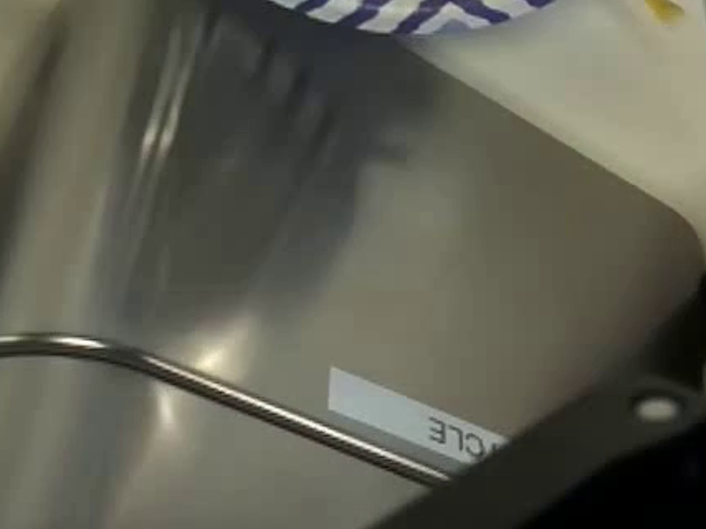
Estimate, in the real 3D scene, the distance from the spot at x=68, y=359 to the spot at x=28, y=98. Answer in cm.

10.4 cm

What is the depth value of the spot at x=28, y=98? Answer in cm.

33.1 cm

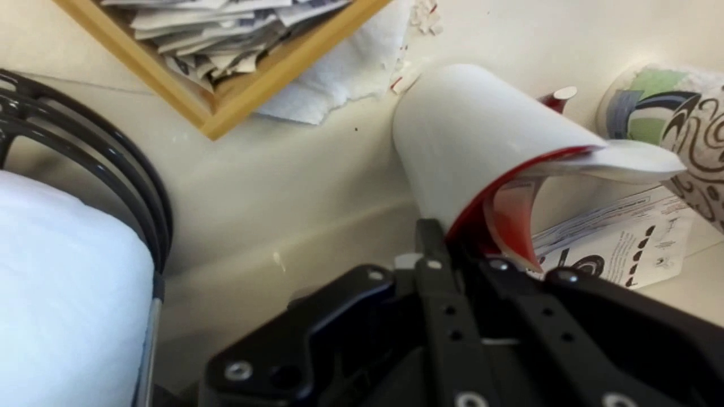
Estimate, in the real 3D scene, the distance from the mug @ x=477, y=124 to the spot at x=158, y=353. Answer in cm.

28.4 cm

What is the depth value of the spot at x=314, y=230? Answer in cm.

28.1 cm

